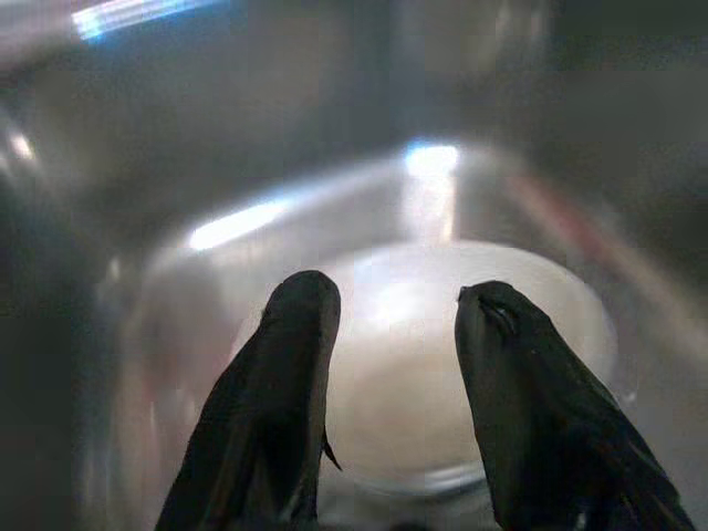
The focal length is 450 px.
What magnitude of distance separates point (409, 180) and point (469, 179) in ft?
0.15

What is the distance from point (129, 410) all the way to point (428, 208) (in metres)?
0.23

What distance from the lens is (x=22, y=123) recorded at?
0.708 ft

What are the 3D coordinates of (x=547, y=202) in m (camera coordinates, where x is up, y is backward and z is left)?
(0.043, -0.311, -0.133)

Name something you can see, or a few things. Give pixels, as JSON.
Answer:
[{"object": "pale bowl", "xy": [443, 365]}]

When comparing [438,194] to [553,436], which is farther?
[438,194]

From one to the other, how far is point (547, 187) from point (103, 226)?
0.29m

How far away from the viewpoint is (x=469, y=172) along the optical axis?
33.3 cm

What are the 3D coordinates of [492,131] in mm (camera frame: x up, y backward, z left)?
(95, -316, -97)

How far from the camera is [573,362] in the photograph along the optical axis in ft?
0.22

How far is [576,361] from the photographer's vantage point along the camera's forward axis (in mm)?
68

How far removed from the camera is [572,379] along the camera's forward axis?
0.07m

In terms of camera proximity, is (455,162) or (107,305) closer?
(107,305)

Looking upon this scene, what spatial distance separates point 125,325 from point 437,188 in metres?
0.23

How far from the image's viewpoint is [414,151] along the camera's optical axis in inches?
12.88

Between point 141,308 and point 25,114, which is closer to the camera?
point 25,114

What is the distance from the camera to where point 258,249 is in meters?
0.31

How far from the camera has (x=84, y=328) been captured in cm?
24.5
